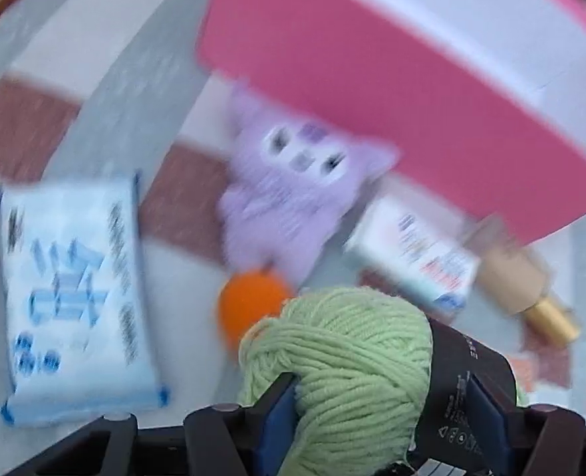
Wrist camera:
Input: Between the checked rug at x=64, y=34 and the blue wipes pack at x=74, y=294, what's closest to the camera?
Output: the blue wipes pack
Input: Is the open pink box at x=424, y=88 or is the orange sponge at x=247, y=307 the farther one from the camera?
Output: the open pink box
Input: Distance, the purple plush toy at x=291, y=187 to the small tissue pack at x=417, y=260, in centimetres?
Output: 9.0 centimetres
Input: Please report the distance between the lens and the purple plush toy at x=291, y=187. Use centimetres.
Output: 26.6 centimetres
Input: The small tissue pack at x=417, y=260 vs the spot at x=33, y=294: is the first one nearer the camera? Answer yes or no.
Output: no
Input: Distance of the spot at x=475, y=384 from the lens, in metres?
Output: 0.125 metres
